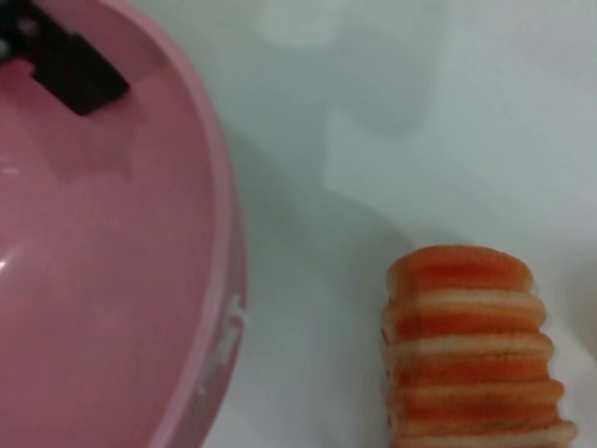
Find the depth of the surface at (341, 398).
About 8.9 inches.
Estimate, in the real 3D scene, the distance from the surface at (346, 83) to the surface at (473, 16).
About 3.2 inches.
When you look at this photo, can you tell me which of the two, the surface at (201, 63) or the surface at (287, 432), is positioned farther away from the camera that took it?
The surface at (201, 63).
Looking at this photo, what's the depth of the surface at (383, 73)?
About 11.8 inches.
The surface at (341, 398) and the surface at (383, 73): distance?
About 6.7 inches.
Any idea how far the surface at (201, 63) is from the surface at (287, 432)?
About 8.0 inches.
